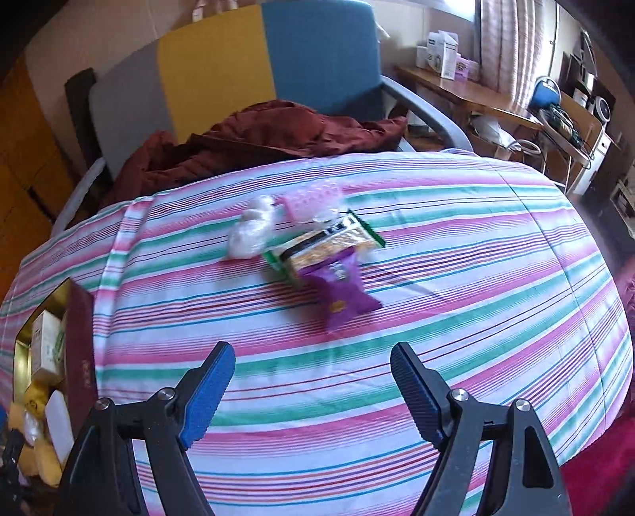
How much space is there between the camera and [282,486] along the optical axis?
143mm

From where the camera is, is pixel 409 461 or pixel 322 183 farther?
pixel 322 183

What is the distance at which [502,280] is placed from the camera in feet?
0.735

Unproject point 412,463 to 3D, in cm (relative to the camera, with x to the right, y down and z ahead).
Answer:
(8.2, 15.2, 14.5)

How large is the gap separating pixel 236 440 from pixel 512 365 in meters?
0.271

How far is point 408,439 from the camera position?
157 mm

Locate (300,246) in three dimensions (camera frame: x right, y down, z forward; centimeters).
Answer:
(-1.2, -3.1, 24.3)

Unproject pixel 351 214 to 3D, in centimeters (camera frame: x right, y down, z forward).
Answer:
(4.3, -7.0, 26.4)

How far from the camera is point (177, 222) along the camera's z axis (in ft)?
0.997

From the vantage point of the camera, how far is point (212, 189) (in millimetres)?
333

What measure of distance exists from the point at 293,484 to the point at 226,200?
34.0 centimetres

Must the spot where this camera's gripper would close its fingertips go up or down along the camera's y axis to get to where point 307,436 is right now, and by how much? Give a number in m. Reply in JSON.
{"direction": "down", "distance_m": 0.091}

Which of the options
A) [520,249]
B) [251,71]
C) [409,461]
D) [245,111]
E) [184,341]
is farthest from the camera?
[251,71]

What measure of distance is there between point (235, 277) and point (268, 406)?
13.6cm

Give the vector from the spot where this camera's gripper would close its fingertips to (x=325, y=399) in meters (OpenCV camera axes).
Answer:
(0.009, 0.064, 0.055)

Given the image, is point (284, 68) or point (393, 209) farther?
point (284, 68)

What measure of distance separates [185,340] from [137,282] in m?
0.120

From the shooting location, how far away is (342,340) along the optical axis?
0.692 ft

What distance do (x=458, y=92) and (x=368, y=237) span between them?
802 millimetres

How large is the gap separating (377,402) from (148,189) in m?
0.558

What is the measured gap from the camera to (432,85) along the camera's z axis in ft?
1.926

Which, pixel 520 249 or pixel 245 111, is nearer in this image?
pixel 520 249

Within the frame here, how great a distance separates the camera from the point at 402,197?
0.978 feet

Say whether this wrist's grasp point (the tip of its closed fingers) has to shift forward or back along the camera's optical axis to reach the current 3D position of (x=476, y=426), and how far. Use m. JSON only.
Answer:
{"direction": "back", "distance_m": 0.076}

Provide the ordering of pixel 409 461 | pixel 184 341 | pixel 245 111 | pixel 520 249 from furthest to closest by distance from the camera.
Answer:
pixel 245 111
pixel 520 249
pixel 184 341
pixel 409 461

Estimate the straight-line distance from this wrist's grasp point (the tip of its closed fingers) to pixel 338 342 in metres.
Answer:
0.086

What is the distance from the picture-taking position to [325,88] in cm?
63.6
